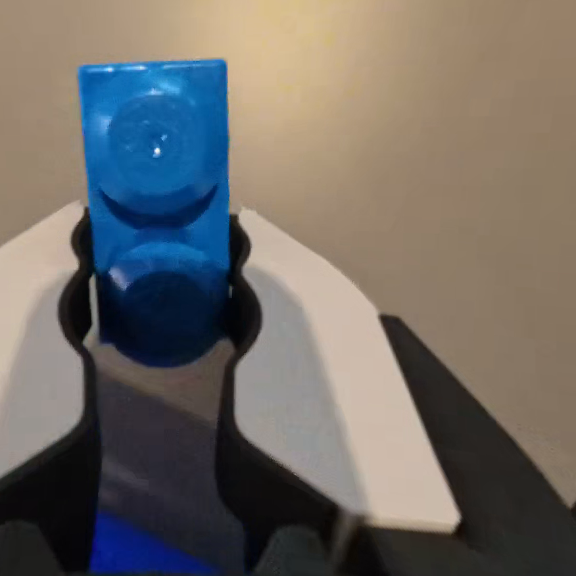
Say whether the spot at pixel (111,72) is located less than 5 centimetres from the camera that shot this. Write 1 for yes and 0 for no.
0
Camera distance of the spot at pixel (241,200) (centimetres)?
30.8 centimetres.
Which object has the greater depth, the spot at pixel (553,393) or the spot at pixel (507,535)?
The spot at pixel (553,393).
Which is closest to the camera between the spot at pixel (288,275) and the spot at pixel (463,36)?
The spot at pixel (288,275).
